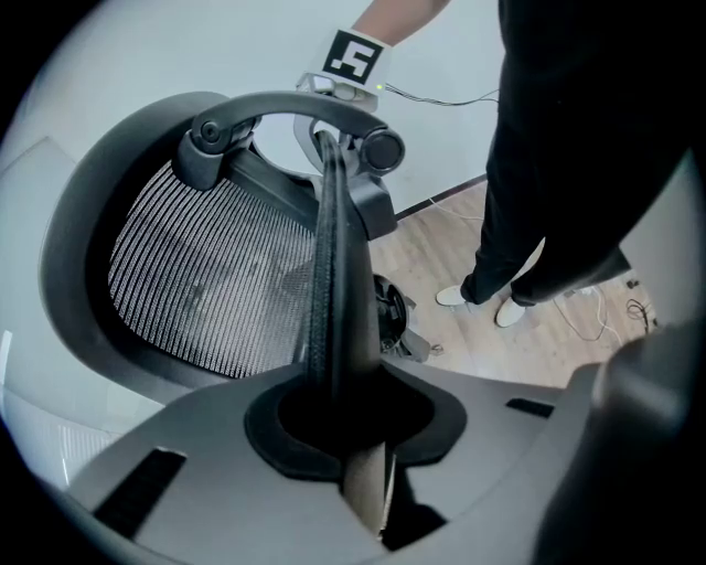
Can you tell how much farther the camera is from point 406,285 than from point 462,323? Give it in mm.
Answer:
269 millimeters
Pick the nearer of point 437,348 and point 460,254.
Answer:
point 437,348
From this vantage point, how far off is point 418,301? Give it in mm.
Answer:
1053 millimeters
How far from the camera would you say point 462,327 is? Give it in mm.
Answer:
863 millimeters
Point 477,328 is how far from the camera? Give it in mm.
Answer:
821 millimeters
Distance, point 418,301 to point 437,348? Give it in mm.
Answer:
319 millimeters
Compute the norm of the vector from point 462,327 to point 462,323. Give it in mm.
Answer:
20 millimeters
